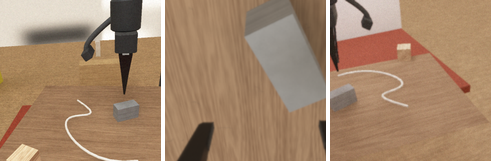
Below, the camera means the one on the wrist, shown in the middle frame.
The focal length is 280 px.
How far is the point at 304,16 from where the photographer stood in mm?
223

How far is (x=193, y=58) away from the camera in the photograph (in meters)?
0.249

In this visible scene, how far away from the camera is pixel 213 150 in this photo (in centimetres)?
31.4

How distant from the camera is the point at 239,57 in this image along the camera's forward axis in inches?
9.71

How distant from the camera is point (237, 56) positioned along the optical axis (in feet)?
0.808
